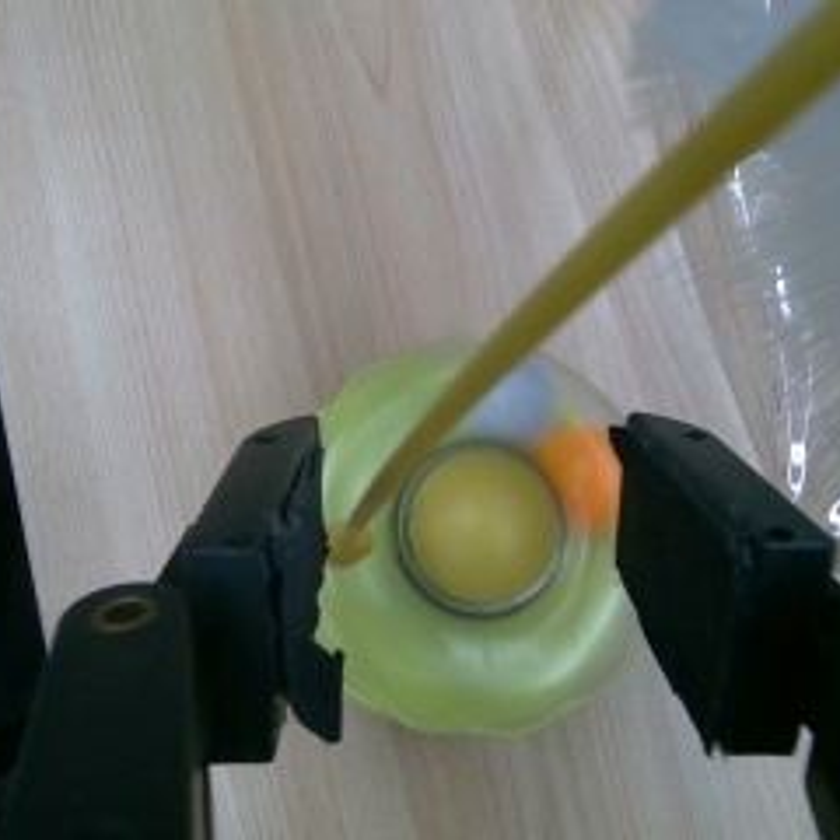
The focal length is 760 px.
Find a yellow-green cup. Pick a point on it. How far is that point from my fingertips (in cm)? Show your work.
Where the fingertips would meet: pixel (472, 464), depth ≈ 11.2 cm
Yellow-green cup: pixel (477, 586), depth ≈ 15.4 cm
Forward = object depth - fingertip depth = 15.4 - 11.2 = 4.2 cm
Right of the fingertips ≈ 0.5 cm
Down from the fingertips ≈ 2.7 cm
Total distance = sqrt(forward^2 + right^2 + down^2) = sqrt(4.2^2 + 0.5^2 + 2.7^2) = 5.0 cm
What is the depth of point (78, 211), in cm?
21.6
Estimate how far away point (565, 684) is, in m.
0.159
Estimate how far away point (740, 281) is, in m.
0.235
